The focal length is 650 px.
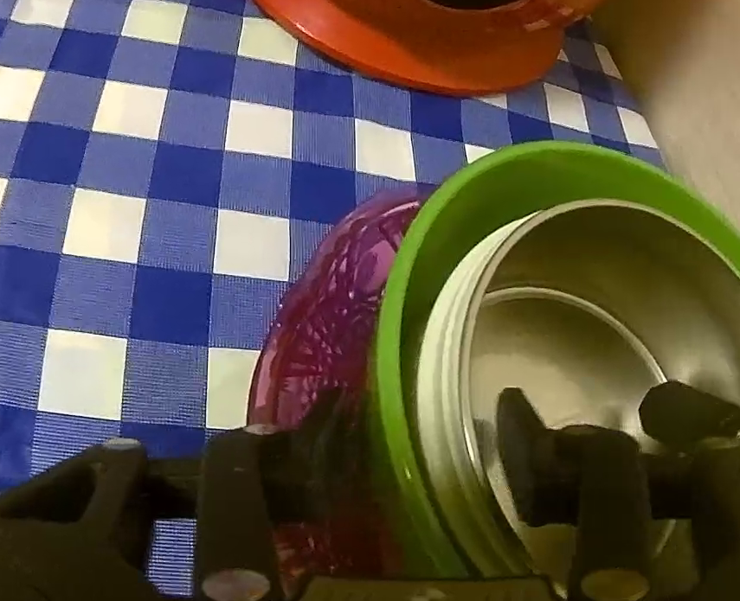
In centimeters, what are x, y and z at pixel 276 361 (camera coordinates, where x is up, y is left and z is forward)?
(-1.6, 2.4, 16.6)

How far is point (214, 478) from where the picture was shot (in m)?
0.089

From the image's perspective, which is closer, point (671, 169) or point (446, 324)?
point (446, 324)

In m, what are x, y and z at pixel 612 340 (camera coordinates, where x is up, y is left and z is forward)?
(-0.013, -0.075, 0.191)

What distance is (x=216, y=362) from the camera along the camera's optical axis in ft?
0.688

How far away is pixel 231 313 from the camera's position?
219 millimetres

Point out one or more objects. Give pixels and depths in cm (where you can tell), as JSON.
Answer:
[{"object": "pink glass bowl", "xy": [322, 338]}, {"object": "green bowl", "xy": [408, 295], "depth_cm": 13.6}, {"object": "blue checked tablecloth", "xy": [10, 182], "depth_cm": 20.9}]

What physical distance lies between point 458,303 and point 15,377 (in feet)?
0.463

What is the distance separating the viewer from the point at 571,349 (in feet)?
0.634

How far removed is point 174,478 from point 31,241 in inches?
5.69

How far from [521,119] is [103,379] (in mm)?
237

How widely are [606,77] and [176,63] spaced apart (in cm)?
25.8

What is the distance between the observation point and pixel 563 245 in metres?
0.174

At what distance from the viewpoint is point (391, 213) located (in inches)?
7.56

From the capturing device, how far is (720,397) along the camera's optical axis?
175 millimetres

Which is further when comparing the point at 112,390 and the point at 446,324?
the point at 112,390

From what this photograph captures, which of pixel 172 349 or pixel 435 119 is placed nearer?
pixel 172 349

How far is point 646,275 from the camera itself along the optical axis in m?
0.178
